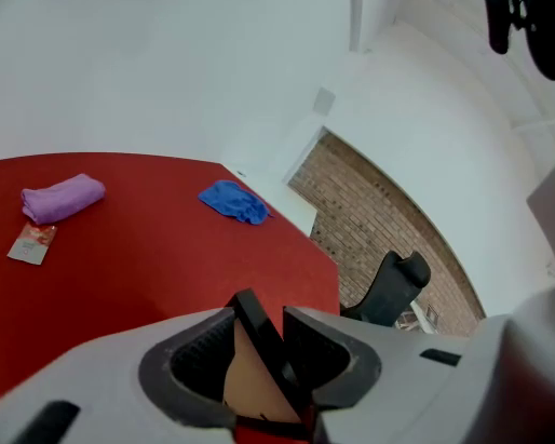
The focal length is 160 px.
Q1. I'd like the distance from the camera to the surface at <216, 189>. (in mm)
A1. Around 549 millimeters

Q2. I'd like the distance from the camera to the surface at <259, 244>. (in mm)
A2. Around 465 millimeters

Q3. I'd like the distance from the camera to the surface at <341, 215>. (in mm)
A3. Around 1750 millimeters

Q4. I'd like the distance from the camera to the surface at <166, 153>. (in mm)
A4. Around 515 millimeters

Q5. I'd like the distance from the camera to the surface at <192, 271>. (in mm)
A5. Around 254 millimeters

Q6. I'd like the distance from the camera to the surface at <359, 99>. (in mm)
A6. Around 1310 millimeters

